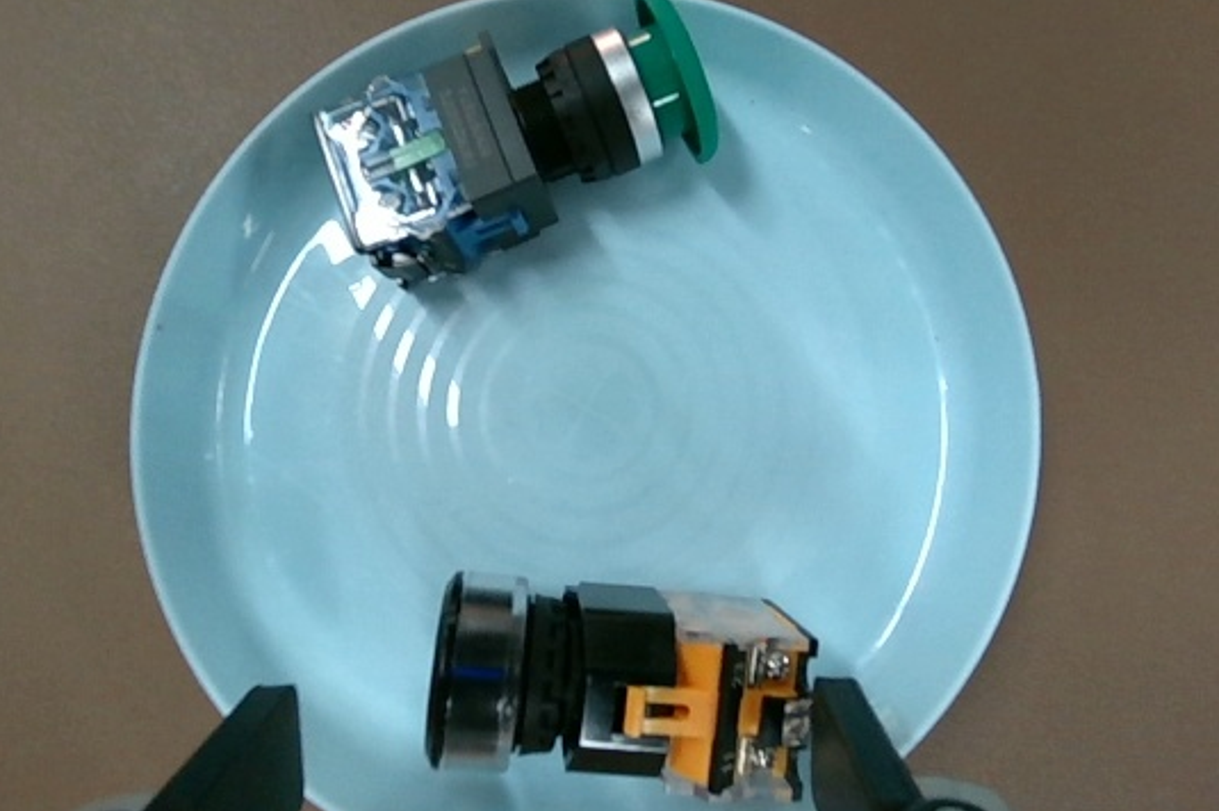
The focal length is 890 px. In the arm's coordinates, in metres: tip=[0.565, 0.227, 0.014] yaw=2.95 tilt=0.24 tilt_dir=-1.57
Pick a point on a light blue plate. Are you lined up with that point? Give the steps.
Light blue plate: pixel (748, 379)
Where the gripper would land: (560, 701)
Error right in the image ≈ 0.040 m
Error up in the image ≈ 0.063 m
Image right, in the arm's axes = (cos(yaw), sin(yaw)) = (cos(2.95), sin(2.95)) = (-0.982, 0.190)
Image up, in the arm's axes = (-sin(yaw), cos(yaw)) = (-0.190, -0.982)
Move = error right · image right + error up · image up = 0.040 · (-0.982, 0.190) + 0.063 · (-0.190, -0.982) = (-0.051, -0.054) m
New position = tip + move = (0.565, 0.227) + (-0.051, -0.054) = (0.514, 0.173) m
Distance to move = √((-0.051)² + (-0.054)²) = 0.074 m
Lined up (within 0.02 m)? 0.074 ≥ 0.02, so no
